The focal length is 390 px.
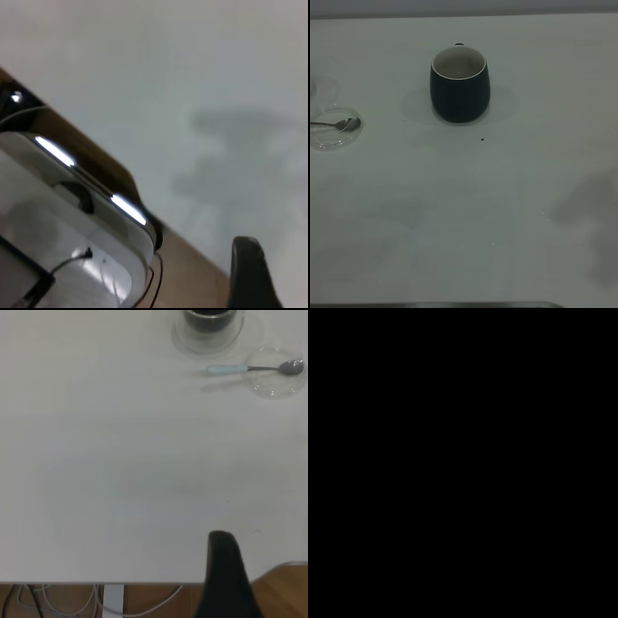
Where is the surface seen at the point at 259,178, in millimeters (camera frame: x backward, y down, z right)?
(-487, 30, 133)

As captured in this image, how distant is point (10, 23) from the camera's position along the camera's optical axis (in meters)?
0.500

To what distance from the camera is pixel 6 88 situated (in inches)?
51.70

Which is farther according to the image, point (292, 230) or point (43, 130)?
point (43, 130)

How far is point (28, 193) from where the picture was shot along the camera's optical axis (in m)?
0.813

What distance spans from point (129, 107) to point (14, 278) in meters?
0.473

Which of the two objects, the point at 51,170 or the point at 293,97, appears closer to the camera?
the point at 293,97

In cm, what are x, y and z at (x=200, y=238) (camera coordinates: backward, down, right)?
(-50.4, 11.0, 6.0)

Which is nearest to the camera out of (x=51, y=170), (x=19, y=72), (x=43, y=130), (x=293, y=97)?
(x=293, y=97)

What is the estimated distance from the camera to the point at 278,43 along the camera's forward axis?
0.465m

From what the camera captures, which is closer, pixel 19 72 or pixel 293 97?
pixel 293 97

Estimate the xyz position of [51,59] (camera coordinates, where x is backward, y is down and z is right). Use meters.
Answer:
(-0.499, -0.119, -0.128)

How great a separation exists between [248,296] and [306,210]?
43.1 centimetres

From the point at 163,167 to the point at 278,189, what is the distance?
147 millimetres

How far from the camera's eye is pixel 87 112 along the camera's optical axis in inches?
19.75

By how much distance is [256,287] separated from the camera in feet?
0.308

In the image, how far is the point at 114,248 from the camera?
822 mm

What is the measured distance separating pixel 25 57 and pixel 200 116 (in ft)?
0.760

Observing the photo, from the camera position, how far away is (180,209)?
0.502m

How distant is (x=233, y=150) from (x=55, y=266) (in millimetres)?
515

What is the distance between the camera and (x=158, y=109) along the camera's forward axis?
0.490 metres

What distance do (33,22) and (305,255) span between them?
1.474 ft

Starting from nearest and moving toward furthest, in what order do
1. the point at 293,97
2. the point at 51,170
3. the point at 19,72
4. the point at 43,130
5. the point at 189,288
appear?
1. the point at 293,97
2. the point at 19,72
3. the point at 51,170
4. the point at 43,130
5. the point at 189,288
